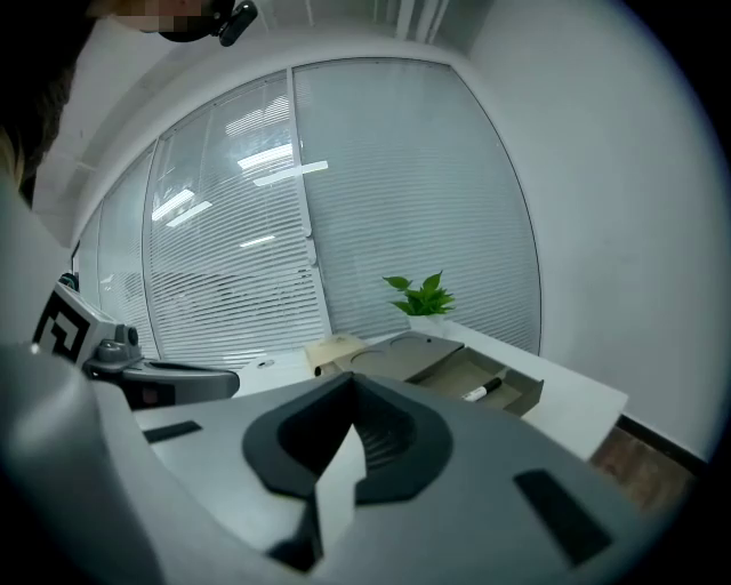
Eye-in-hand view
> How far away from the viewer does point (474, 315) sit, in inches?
26.6 in from the camera.
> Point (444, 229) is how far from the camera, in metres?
That's 0.656 m.
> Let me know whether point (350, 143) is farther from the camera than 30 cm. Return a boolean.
True
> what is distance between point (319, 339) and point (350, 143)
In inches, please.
That's roughly 32.7 in.
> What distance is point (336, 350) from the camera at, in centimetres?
It's roughly 46.8 cm from the lens.
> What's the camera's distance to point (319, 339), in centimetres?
I'd estimate 60.0 cm.
